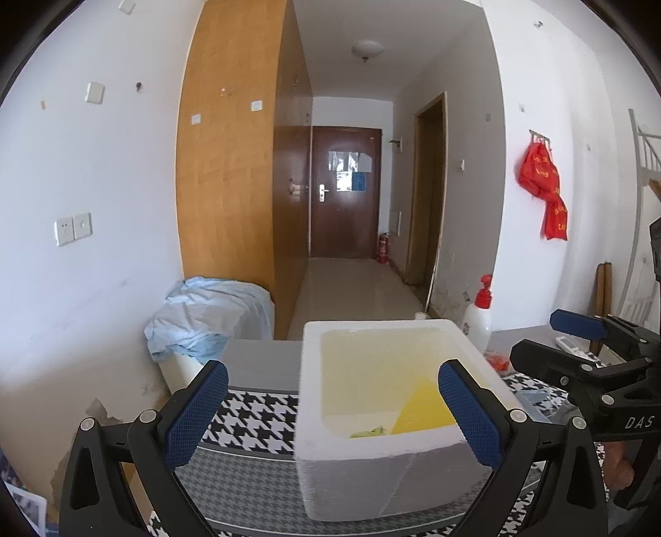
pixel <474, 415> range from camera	7.3 centimetres
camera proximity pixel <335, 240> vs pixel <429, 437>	pixel <429, 437>
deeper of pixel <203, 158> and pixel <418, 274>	pixel <418, 274>
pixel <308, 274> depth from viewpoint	317.3 centimetres
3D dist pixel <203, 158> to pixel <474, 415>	149.2 centimetres
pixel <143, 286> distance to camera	97.4 centimetres
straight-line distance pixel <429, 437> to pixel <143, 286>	128.1 centimetres
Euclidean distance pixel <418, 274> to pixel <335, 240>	148.0 centimetres
